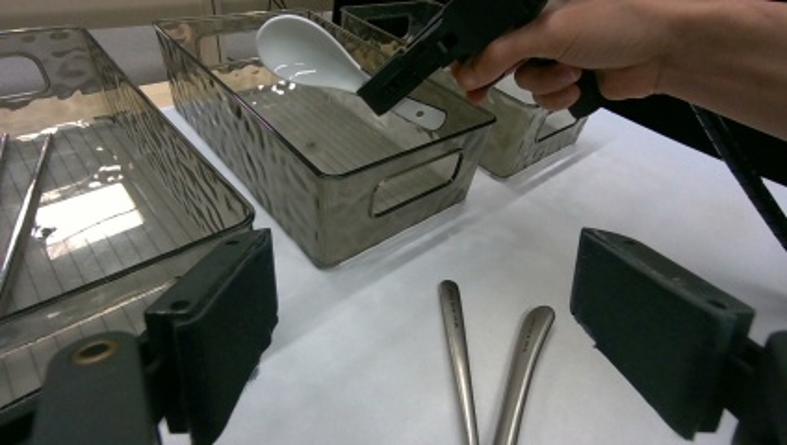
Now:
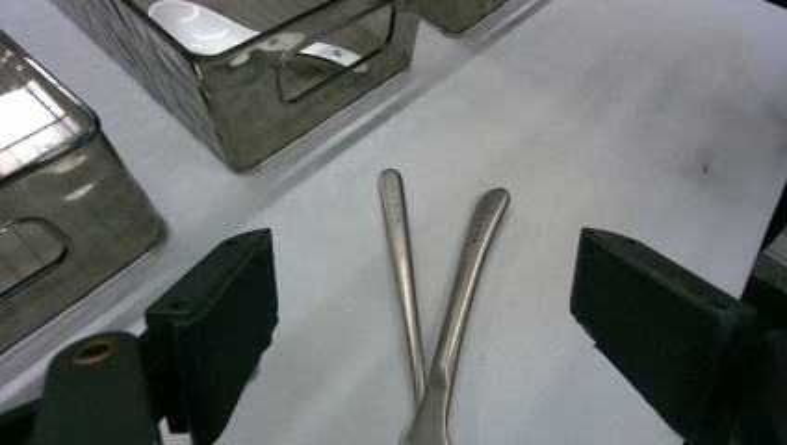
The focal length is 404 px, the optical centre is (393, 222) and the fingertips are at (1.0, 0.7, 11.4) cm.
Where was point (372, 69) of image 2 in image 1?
[436, 198]
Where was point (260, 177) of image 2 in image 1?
[339, 274]
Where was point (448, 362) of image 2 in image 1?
out of view
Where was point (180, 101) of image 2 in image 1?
[288, 206]
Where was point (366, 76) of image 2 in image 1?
[431, 204]
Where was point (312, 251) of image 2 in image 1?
[380, 342]
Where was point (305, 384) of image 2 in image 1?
out of view
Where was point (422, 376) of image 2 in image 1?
out of view
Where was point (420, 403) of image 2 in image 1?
out of view
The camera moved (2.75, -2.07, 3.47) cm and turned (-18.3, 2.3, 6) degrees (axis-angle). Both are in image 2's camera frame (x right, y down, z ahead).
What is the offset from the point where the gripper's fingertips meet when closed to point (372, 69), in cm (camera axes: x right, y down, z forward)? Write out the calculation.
Match in image 1: (436, 198)
Lens distortion: small
Corrected for the turn = (436, 198) rotated by (18.3, -2.3, -6) degrees = (412, 58)
Parallax in x = 412 - 372 = 40 px
Pixels from centre = 412 - 393 = 19 px
Depth = (focal length × move right - pixels from centre × move ahead) / parallax = (404 × 2.75 - 19 × 3.47) / 40 = (1111 - 65.93) / 40 = 1045.07 / 40 = 26.1 cm
Right of the camera = (x - centre x) × depth / focal length = (372 - 393) × 26.1 / 404 = -1.4 cm
Down from the camera = (y - centre y) × depth / focal length = (69 - 222) × 26.1 / 404 = -9.9 cm
Offset = (right, down, depth) - fingertips = (-1.4, -9.9, 26.1) - (1.0, 0.7, 11.4) = (-2.4, -10.6, 14.7) cm
Would closing now pinch that exact spot? no
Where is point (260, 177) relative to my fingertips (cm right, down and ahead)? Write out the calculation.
Match in image 1: (339, 274)
Lens distortion: small
Corrected for the turn = (339, 274) rotated by (18.3, -2.3, -6) degrees = (321, 150)
Parallax in x = 321 - 260 = 61 px
Pixels from centre = 321 - 393 = -72 px
Depth = (focal length × move right - pixels from centre × move ahead) / parallax = (404 × 2.75 - (-72) × 3.47) / 61 = (1111 - (-249.84)) / 61 = 1360.84 / 61 = 22.3 cm
Right of the camera = (x - centre x) × depth / focal length = (260 - 393) × 22.3 / 404 = -7.3 cm
Down from the camera = (y - centre y) × depth / focal length = (177 - 222) × 22.3 / 404 = -2.5 cm
Offset = (right, down, depth) - fingertips = (-7.3, -2.5, 22.3) - (1.0, 0.7, 11.4) = (-8.3, -3.2, 10.9) cm
Would closing now pinch that exact spot? no
